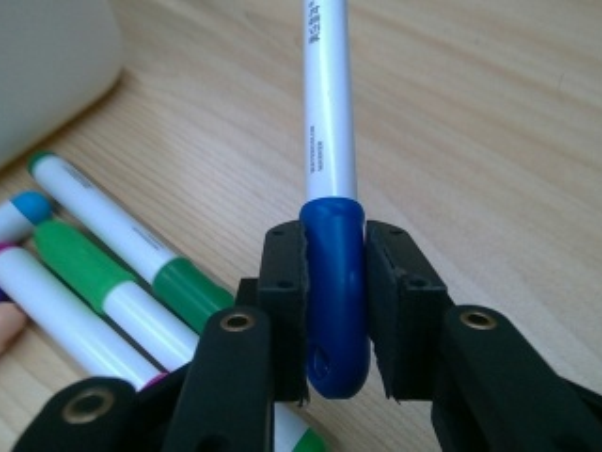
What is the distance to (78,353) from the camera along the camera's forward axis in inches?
5.27

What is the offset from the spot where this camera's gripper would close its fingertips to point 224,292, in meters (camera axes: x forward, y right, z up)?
(0.030, -0.035, -0.017)

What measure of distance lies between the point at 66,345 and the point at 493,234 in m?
0.162

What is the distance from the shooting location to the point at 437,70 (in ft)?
0.687

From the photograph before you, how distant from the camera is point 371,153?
0.608ft

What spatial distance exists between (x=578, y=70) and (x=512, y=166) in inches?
2.99

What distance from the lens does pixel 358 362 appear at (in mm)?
88

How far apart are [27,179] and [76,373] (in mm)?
97

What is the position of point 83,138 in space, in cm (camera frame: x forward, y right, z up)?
(19.7, -10.5, 4.2)

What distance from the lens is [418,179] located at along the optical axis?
177 millimetres

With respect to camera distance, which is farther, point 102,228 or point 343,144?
point 102,228

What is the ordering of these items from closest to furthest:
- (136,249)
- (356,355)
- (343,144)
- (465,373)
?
(465,373) < (356,355) < (343,144) < (136,249)

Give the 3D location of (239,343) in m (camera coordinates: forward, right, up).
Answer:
(0.063, -0.009, -0.018)

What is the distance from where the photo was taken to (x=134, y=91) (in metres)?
0.212

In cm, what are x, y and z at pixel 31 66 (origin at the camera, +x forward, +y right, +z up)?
(16.5, -11.0, 6.5)

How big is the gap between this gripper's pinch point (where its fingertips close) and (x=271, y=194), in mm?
71

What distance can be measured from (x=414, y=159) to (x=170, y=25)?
164mm

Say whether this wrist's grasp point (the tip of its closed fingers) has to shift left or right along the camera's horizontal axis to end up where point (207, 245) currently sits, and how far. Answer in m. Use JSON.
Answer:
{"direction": "left", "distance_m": 0.046}

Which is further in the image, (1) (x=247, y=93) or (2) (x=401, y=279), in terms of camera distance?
(1) (x=247, y=93)

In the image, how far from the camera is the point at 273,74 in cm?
21.3

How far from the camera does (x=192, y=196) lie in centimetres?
17.8

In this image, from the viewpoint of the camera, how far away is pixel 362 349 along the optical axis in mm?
89

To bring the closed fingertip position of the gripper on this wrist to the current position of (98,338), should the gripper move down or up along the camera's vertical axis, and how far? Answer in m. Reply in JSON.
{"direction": "down", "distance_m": 0.031}

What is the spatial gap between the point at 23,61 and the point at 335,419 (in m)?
0.179

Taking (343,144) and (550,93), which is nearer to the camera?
(343,144)

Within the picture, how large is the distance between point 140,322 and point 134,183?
72 mm

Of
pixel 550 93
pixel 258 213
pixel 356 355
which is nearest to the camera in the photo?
pixel 356 355
